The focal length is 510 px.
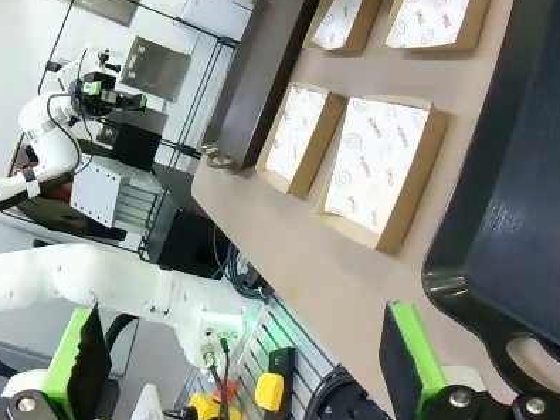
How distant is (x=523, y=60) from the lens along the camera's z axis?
0.376 meters

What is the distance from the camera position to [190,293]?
986 millimetres

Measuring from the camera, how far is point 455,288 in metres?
0.383

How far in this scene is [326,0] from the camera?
75.3 centimetres

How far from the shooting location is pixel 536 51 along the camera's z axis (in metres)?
0.373

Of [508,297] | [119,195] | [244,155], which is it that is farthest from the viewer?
[119,195]

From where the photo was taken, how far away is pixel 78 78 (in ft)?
3.028

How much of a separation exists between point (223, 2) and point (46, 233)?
2.481 meters

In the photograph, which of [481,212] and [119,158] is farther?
[119,158]

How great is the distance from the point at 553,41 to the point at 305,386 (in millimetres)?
614

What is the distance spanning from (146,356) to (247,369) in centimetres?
342.0

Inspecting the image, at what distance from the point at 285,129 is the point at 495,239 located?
0.430 metres

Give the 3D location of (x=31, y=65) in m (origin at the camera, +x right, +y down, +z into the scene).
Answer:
(-2.057, -1.187, 3.816)

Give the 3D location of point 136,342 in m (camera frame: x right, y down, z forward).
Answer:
(-1.261, 1.203, 4.390)

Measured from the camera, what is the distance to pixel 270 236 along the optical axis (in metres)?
0.729

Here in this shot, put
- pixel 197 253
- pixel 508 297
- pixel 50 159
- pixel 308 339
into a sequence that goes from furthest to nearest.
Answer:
pixel 197 253 → pixel 50 159 → pixel 308 339 → pixel 508 297

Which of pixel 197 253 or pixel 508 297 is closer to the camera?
pixel 508 297

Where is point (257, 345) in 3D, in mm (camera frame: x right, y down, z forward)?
(-40, 255, 947)

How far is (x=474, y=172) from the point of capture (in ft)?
1.276

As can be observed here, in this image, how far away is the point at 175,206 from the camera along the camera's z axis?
176.4 centimetres

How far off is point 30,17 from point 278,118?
12.692 ft

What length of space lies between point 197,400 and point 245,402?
94 millimetres

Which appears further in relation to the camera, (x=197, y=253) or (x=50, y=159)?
(x=197, y=253)
